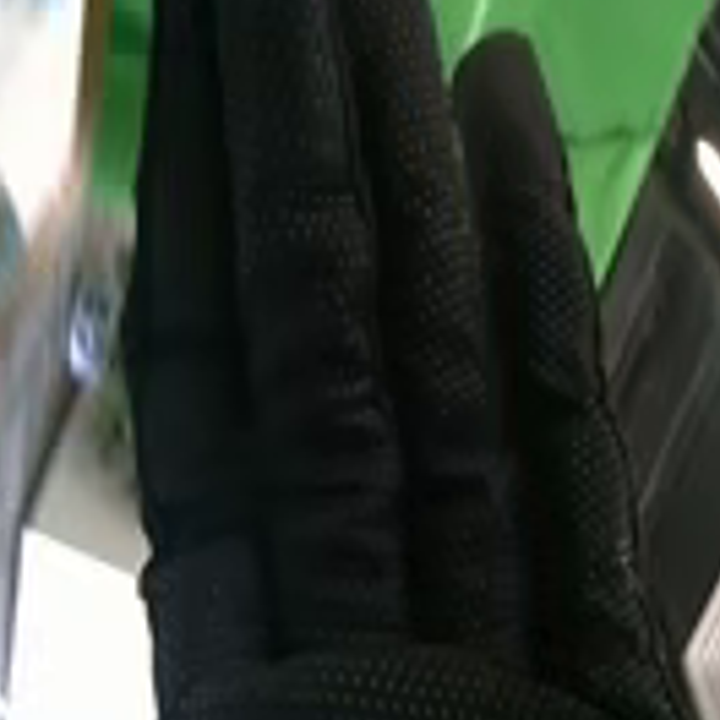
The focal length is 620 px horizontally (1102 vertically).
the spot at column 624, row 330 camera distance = 2.9 metres
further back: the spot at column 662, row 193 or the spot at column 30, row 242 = the spot at column 662, row 193
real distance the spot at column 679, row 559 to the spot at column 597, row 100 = 1.3 metres
